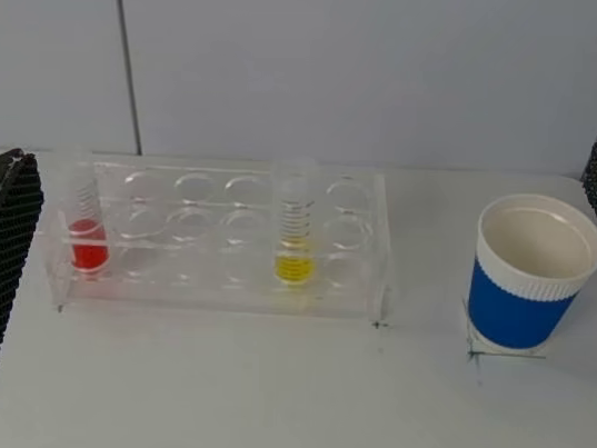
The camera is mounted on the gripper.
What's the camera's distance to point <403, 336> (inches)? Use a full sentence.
Relative to the camera, point <403, 336> sits at a depth of 20.4 in.
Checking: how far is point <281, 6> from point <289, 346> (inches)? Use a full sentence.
Measured point to point, point <281, 6> and point <289, 346> are 9.9 in apart.
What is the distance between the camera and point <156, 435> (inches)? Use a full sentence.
The distance from the camera to point <156, 435> is 17.9 in.
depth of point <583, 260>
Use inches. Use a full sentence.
From the viewpoint of this photo, point <583, 260> is 18.3 in away.
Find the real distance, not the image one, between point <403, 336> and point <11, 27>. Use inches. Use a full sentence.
The 3D distance between point <403, 336> and point <11, 27> comes to 15.2 in.
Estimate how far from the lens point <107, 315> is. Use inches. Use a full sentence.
From where the picture was taken, point <107, 315> is about 20.4 in away.
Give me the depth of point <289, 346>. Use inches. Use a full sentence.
The estimated depth of point <289, 346> from the camera is 20.0 in.
